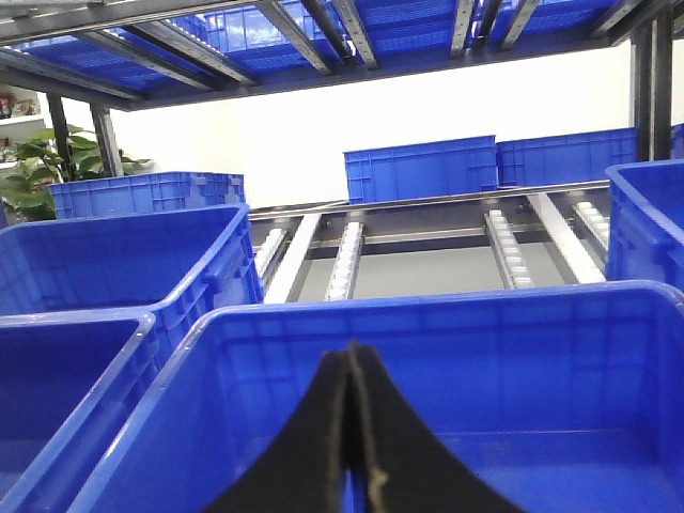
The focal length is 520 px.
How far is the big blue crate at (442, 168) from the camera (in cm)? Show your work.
Physical size: about 42.3 cm
Opposite edges: (347, 179), (494, 162)
Apparent size = sqrt((494 - 347)^2 + (179 - 162)^2) = 148 px
Depth = focal length * physical size / apparent size = 520 * 42.3 / 148 = 148.6 cm
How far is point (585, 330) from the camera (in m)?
0.478
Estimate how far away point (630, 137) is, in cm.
182.7
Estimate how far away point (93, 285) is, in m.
0.931
